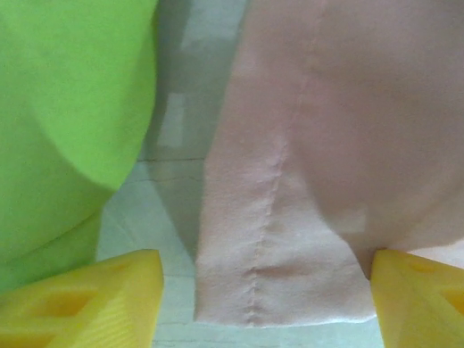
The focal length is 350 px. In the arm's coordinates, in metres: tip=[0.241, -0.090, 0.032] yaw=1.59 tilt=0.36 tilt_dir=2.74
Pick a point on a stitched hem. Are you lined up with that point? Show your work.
Stitched hem: at (278, 305)
Spot straight below the gripper: (259, 246)
Error right in the image ≈ 0.006 m
Error up in the image ≈ -0.020 m
Image right, in the arm's axes = (cos(yaw), sin(yaw)) = (cos(1.59), sin(1.59)) = (-0.019, 1.000)
Image up, in the arm's axes = (-sin(yaw), cos(yaw)) = (-1.000, -0.019)
Move = error right × image right + error up × image up = 0.006 × (-0.019, 1.000) + (-0.020) × (-1.000, -0.019) = (0.020, 0.006) m
Goal = tip + move = (0.241, -0.090) + (0.020, 0.006) = (0.261, -0.084) m
Distance to move = √(0.020² + 0.006²) = 0.021 m
Lined up (within 0.02 m)? 0.021 ≥ 0.02, so no
